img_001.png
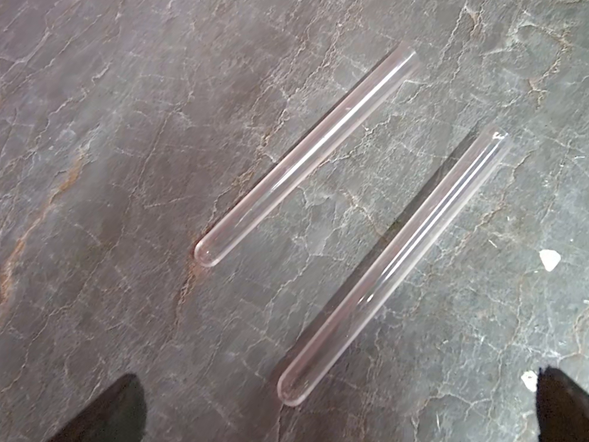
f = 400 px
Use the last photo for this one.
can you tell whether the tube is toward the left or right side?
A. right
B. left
A

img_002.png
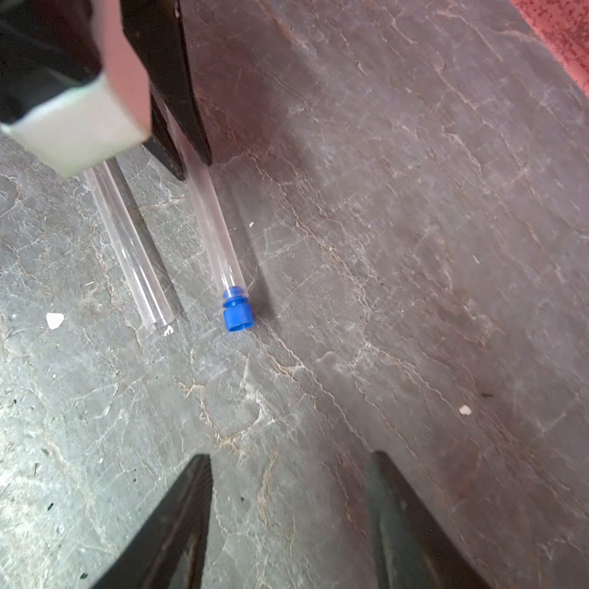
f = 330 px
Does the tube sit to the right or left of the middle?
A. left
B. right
A

